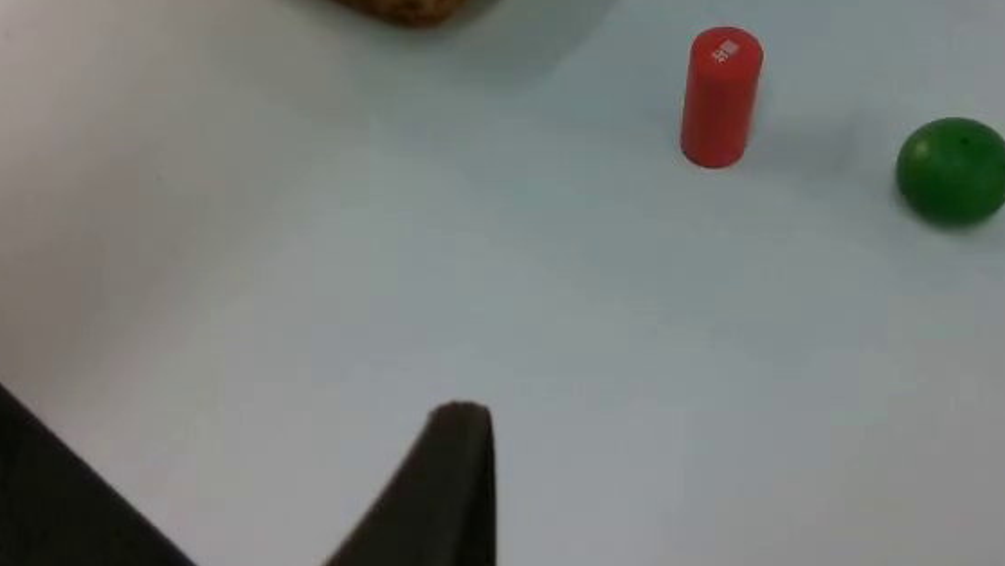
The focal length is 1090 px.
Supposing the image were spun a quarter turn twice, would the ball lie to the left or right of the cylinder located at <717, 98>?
left
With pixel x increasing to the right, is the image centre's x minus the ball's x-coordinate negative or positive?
negative
